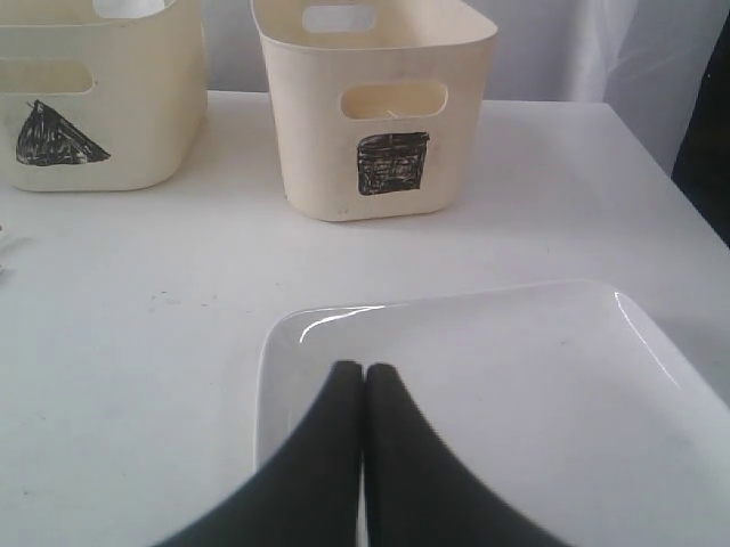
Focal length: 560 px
Operator: What lateral offset do the fingertips have to make up to be aligned with the square plate near (x=553, y=386)?
Robot: right by 11.5 cm
Operator: How far is it, along the gripper's heading, from the fingertips to the square plate near (x=553, y=386)?
Robot: roughly 18.2 cm
